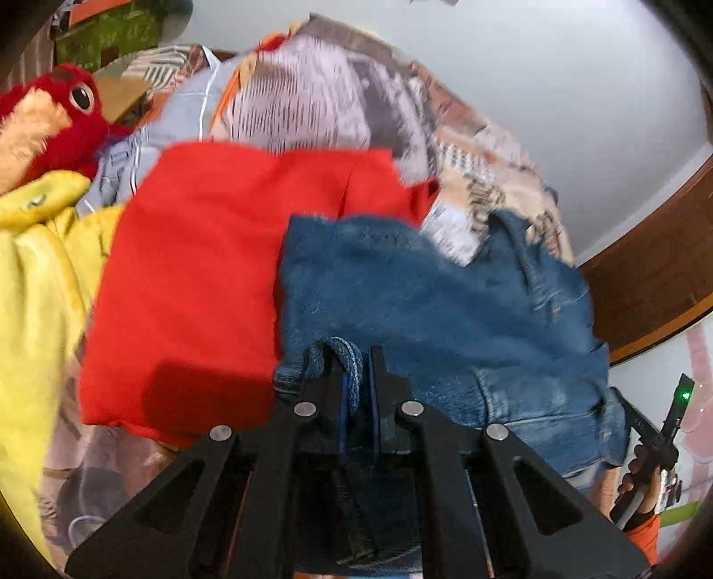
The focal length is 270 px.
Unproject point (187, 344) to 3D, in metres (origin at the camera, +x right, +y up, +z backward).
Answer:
(-0.088, -0.030, -0.120)

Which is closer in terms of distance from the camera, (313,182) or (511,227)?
(313,182)

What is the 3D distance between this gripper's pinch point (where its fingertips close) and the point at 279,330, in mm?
47

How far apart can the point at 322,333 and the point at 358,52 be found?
40.3 cm

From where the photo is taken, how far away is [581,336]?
0.743 ft

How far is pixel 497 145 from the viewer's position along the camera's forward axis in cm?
46.4

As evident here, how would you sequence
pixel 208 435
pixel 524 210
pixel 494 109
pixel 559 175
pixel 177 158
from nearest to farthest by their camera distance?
pixel 208 435, pixel 177 158, pixel 524 210, pixel 494 109, pixel 559 175

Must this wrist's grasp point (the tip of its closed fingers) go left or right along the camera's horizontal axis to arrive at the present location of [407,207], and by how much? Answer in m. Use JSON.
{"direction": "right", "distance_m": 0.036}

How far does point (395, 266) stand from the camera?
0.155m

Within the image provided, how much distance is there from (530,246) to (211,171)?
0.987ft

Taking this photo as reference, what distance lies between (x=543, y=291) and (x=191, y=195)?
0.311m

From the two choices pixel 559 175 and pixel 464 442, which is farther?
pixel 559 175

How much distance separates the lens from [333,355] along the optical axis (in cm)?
10.7

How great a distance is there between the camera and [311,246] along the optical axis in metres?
0.144

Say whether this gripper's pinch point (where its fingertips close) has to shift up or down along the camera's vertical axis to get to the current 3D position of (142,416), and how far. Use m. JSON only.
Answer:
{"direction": "down", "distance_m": 0.035}

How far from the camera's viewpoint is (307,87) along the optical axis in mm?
241

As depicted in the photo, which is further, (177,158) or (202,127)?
(202,127)

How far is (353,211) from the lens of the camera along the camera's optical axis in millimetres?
175

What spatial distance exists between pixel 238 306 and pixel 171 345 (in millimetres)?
44

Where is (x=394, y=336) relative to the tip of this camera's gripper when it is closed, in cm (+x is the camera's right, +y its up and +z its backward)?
(1.9, 0.9, -0.8)

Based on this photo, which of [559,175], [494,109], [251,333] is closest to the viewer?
[251,333]

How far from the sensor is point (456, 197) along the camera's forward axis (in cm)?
37.4

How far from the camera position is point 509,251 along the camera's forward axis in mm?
226

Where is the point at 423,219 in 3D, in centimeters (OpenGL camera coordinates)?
(5.1, 5.3, -20.6)

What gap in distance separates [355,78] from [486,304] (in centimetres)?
32.1

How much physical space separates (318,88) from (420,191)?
0.183 metres

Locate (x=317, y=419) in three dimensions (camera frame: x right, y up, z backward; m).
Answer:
(-0.012, -0.039, -0.072)
